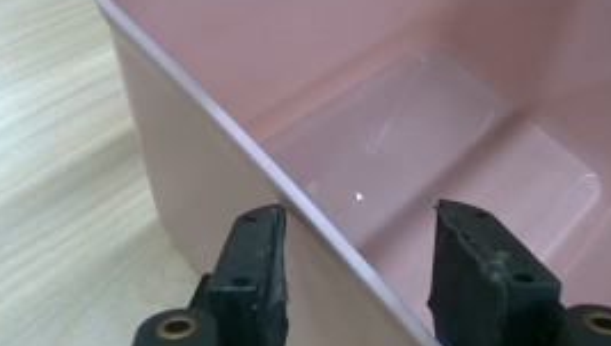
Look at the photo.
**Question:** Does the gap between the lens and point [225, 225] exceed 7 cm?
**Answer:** yep

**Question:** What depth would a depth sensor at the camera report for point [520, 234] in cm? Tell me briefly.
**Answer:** About 24.9 cm.

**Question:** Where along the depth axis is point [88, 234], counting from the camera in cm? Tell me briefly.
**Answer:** I'd estimate 22.2 cm.

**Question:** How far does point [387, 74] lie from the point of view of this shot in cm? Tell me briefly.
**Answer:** It's roughly 29.7 cm from the lens.

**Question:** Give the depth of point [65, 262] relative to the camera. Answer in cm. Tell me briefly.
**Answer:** Point [65, 262] sits about 21.3 cm away.

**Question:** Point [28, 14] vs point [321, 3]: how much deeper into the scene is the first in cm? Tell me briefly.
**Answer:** 6.6 cm, approximately.

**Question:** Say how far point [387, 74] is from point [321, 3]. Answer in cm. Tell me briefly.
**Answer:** Approximately 8.5 cm.

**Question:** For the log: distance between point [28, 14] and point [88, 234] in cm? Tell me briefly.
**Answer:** Just about 14.8 cm.

